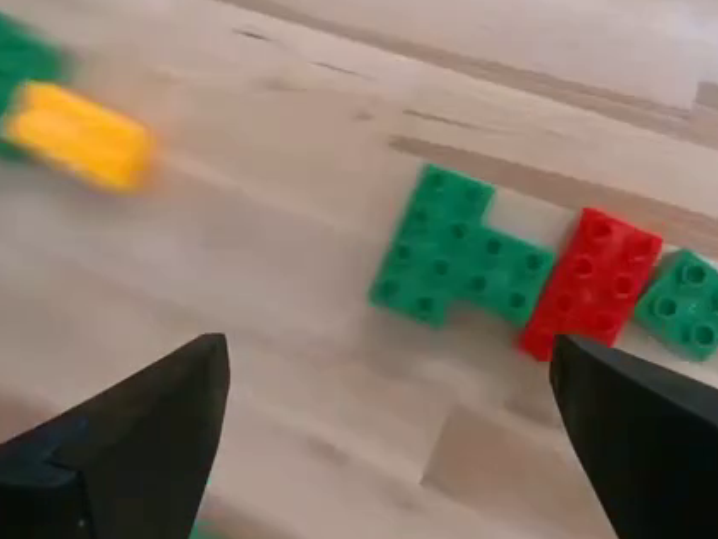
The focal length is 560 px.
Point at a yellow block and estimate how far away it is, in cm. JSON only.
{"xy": [86, 139], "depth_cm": 26.7}
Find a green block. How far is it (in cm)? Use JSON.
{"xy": [696, 304], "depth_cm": 21.2}
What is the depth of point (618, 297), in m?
0.212
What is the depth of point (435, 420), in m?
0.242
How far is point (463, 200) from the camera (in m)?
0.231
